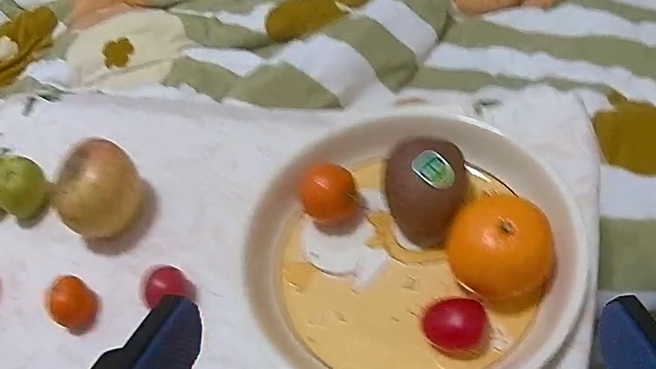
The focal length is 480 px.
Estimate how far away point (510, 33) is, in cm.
75.1
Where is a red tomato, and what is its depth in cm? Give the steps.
Location: (453, 324)
Edges: (422, 327), (488, 327)
Size in the image = 488 - 422 = 66 px
True size ≈ 3.4 cm
Distance = focal length * true size / size in the image = 480 * 3.4 / 66 = 24.7 cm
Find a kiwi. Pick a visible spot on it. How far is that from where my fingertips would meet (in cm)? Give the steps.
Where the fingertips would meet: at (399, 298), depth ≈ 12.9 cm
Kiwi: at (427, 177), depth ≈ 27.1 cm
Forward = object depth - fingertip depth = 27.1 - 12.9 = 14.2 cm
Right of the fingertips ≈ 1.7 cm
Down from the fingertips ≈ -3.0 cm
Total distance = sqrt(forward^2 + right^2 + down^2) = sqrt(14.2^2 + 1.7^2 + (-3.0)^2) = 14.6 cm
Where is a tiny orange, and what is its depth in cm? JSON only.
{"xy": [70, 300], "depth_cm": 25.2}
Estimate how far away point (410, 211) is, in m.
0.273
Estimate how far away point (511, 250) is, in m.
0.232
